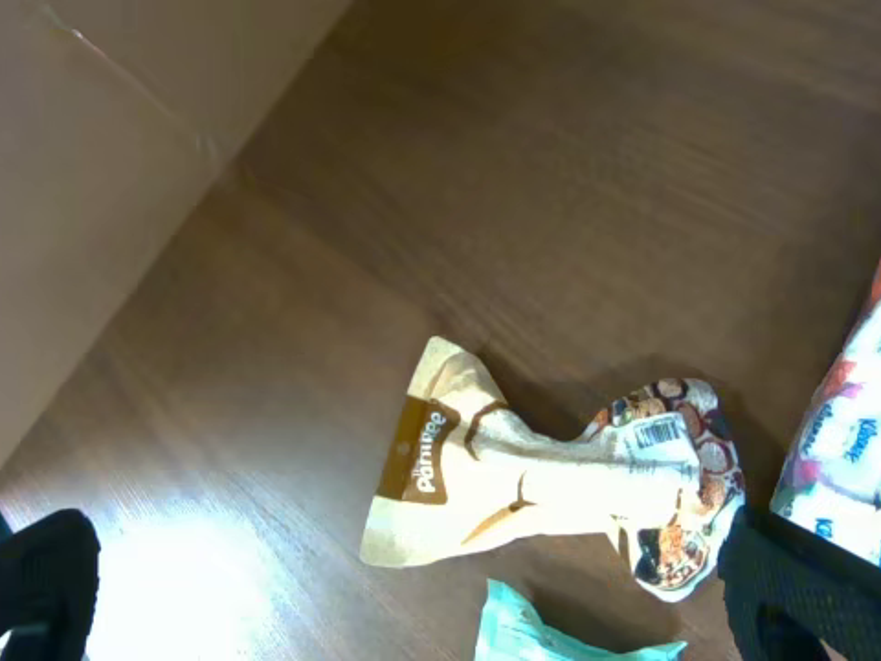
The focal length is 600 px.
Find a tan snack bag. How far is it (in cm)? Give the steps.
Position in the image: (487, 485)
Edges: (392, 449), (738, 506)
Size in pixels = √((738 − 392)² + (506 − 449)²) = 351 px
Real size ≈ 20.6 cm
Distance from the camera = focal length × real size ÷ size in pixels = 600 × 20.6 ÷ 351 = 35.2 cm
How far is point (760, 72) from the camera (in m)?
0.417
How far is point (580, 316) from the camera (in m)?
0.411
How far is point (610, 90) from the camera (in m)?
0.455
